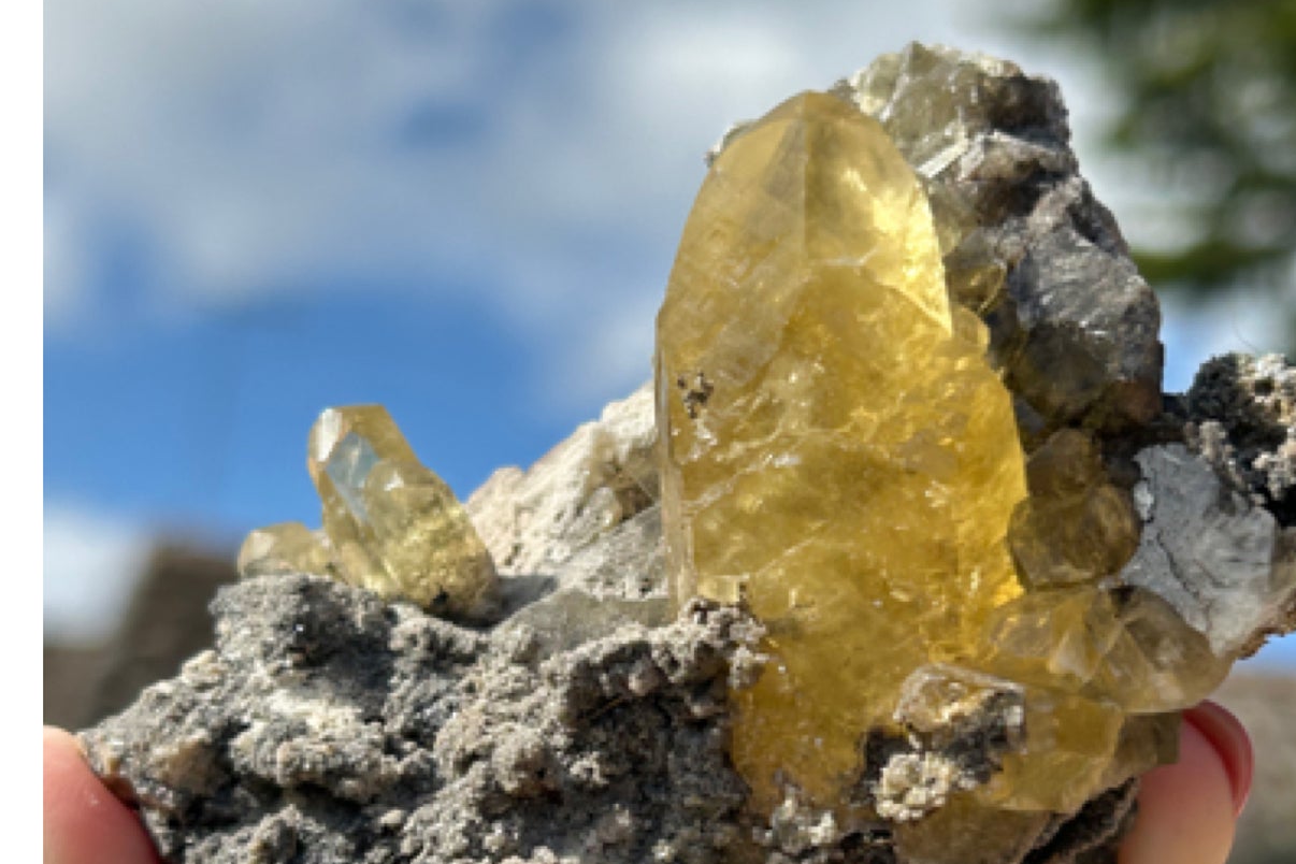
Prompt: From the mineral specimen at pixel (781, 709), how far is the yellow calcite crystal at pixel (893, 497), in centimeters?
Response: About 1.8cm.

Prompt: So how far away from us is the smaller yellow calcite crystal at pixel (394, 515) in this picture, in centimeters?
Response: It's about 17.9cm away.

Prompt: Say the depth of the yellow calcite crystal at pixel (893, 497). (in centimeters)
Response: Close to 16.4cm.

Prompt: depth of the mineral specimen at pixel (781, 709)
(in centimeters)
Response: I'd estimate 16.5cm.

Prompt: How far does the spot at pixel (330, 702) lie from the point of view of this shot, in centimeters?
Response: Approximately 16.9cm.

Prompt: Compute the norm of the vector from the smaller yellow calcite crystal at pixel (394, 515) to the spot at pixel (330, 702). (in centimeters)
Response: I get 1.9cm.

